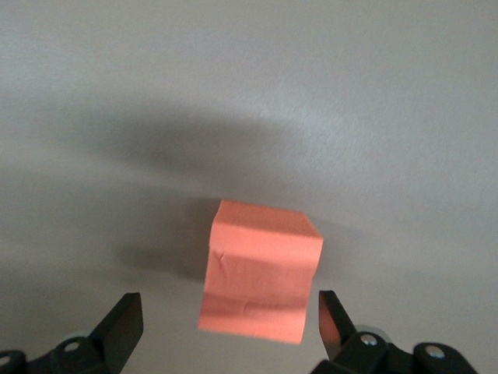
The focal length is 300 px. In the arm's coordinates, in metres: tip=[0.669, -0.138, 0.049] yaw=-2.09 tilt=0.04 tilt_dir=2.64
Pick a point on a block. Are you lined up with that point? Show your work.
Block: pixel (261, 273)
Going straight down, the gripper lands at: (231, 297)
Offset right in the image ≈ 0.016 m
Offset up in the image ≈ 0.016 m
Image right, in the arm's axes = (cos(yaw), sin(yaw)) = (cos(-2.09), sin(-2.09)) = (-0.496, -0.868)
Image up, in the arm's axes = (-sin(yaw), cos(yaw)) = (0.868, -0.496)
Move = offset right × image right + offset up × image up = 0.016 × (-0.496, -0.868) + 0.016 × (0.868, -0.496) = (0.006, -0.022) m
Target = tip + move = (0.669, -0.138) + (0.006, -0.022) = (0.675, -0.160) m
Distance to move = √(0.006² + (-0.022)²) = 0.023 m
Lined up (within 0.02 m)? 0.023 ≥ 0.02, so no
